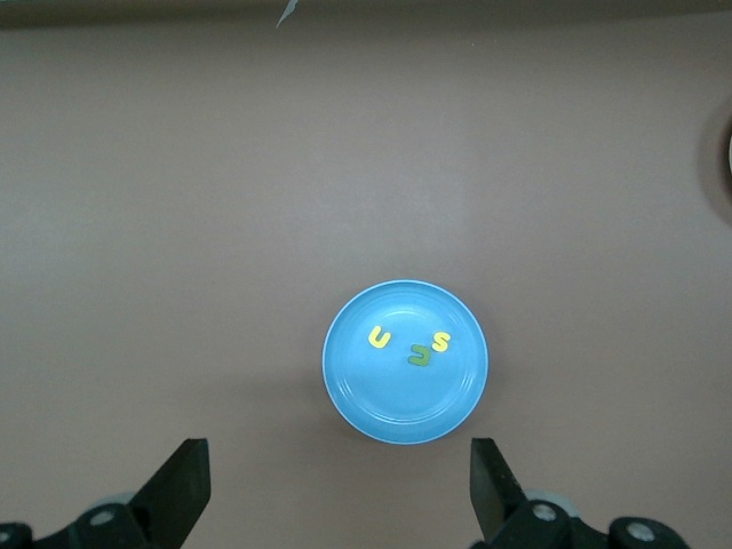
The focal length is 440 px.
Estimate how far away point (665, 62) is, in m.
0.549
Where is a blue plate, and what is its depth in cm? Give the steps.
Location: (405, 351)
Endpoints: (323, 362), (487, 362)
Size in pixels = 487 - 323 = 164 px
Real size ~ 19.8 cm
Depth = focal length * real size / size in pixels = 440 * 19.8 / 164 = 53.1 cm
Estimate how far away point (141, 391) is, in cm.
56.0
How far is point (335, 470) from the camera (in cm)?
55.6
